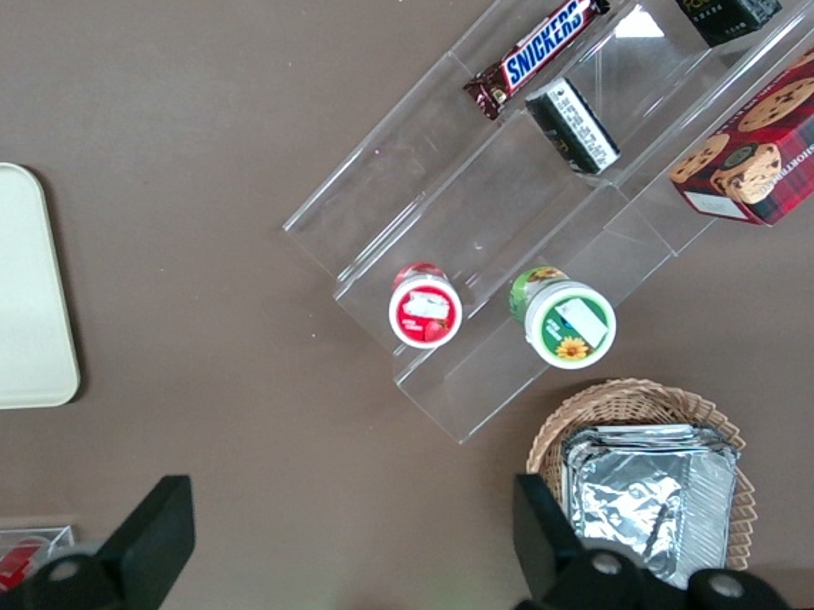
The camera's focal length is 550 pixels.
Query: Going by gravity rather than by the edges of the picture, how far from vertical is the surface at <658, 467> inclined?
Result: 80 degrees
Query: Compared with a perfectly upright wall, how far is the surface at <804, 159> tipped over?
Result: 87 degrees
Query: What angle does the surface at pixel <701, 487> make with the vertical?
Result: 34 degrees
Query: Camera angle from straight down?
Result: 14 degrees
